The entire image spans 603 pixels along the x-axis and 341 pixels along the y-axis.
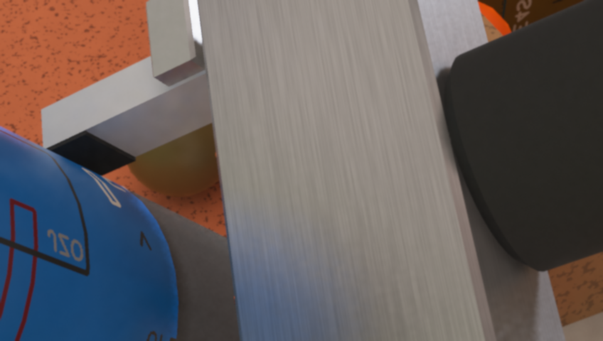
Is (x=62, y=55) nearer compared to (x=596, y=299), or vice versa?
(x=596, y=299)

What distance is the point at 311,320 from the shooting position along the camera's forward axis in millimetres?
228

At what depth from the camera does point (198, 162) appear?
56.6 centimetres

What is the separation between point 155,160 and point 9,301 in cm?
33.6

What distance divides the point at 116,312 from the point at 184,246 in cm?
3.9

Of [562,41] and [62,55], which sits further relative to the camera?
[62,55]

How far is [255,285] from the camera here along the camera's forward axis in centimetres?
23.8

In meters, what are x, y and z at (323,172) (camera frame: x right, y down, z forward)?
(0.004, 0.001, 0.238)

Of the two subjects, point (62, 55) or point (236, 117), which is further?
point (62, 55)

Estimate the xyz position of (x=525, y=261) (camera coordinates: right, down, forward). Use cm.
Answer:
(4.3, 1.8, 23.0)

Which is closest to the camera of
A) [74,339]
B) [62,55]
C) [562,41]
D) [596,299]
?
[562,41]

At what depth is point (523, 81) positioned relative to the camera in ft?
0.723

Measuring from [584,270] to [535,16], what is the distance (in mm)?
222

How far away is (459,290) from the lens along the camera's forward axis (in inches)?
8.43

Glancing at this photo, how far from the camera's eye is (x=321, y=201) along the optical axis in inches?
9.31

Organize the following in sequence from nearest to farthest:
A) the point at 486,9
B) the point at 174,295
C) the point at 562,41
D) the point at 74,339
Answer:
the point at 562,41 → the point at 74,339 → the point at 174,295 → the point at 486,9

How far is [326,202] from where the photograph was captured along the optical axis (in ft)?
0.773

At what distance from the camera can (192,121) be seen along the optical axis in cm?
30.1

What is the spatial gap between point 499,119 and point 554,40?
0.71 inches

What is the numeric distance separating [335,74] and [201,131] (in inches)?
12.76

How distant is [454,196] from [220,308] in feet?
0.295

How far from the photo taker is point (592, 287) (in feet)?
1.732

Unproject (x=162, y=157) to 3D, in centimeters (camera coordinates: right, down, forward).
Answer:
(-6.6, -0.6, 56.3)
